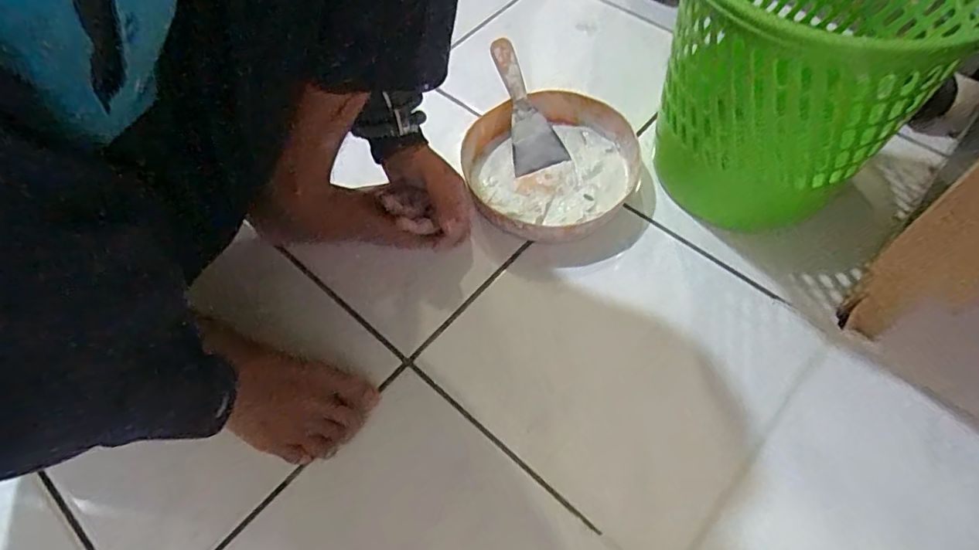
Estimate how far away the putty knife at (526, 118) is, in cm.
66.3
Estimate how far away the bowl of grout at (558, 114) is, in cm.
64.7
